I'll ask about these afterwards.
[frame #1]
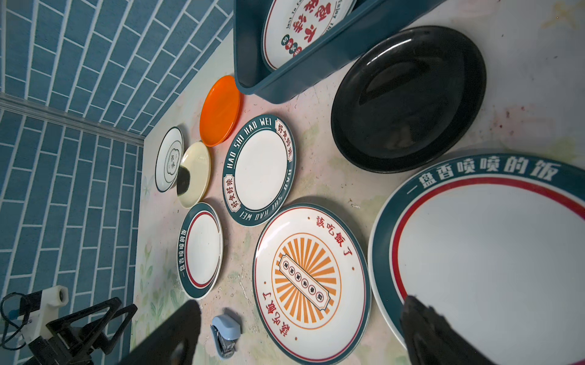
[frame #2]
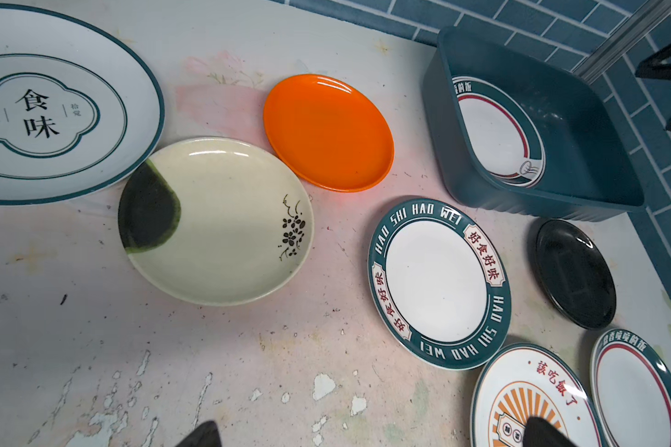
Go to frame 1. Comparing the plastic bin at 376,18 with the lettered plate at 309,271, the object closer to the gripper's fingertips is the lettered plate.
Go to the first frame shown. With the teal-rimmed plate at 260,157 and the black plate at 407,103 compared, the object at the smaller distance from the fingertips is the black plate.
